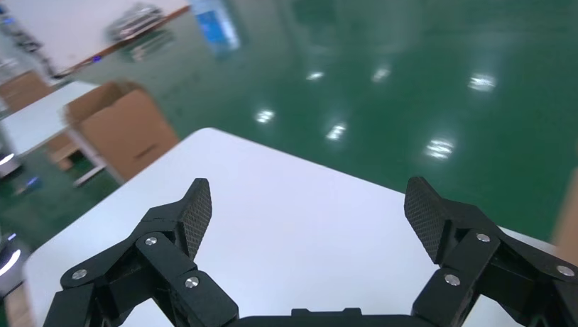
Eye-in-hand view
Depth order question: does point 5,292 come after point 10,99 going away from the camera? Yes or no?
No
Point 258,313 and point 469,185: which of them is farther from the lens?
Point 469,185
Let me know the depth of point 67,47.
17.4 ft
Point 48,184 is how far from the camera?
9.4 ft
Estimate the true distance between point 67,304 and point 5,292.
8.1 ft
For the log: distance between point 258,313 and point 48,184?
10.6 ft
